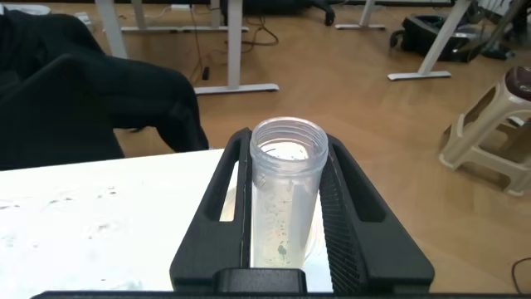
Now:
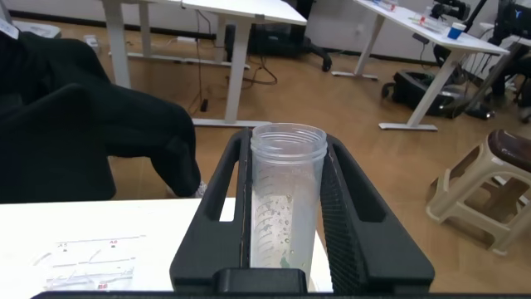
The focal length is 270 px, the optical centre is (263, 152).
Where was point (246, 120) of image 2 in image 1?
[250, 84]
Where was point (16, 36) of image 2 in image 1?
[2, 12]
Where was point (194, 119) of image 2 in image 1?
[196, 88]
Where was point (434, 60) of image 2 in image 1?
[447, 0]
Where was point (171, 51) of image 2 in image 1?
[166, 21]
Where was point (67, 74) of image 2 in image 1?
[59, 48]
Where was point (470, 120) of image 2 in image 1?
[487, 61]
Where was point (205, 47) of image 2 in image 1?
[200, 13]
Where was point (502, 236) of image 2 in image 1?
[518, 176]
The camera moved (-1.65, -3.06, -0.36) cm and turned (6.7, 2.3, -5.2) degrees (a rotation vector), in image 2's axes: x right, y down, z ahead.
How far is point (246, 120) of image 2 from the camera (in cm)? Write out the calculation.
Same point in image 1: (250, 84)
Lens distortion: small
Without the rotation = (250, 84) rotated by (-6.7, -2.3, 5.2) degrees = (244, 115)
Parallax in y = 115 - 120 = -5 px, too small to triangulate
Depth by eye ~ 175.0 cm
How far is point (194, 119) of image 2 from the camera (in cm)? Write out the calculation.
Same point in image 1: (196, 88)
Lens distortion: small
Without the rotation = (196, 88) rotated by (-6.7, -2.3, 5.2) degrees = (191, 114)
Parallax in y = 114 - 119 = -5 px, too small to triangulate
Depth by eye ~ 168.1 cm
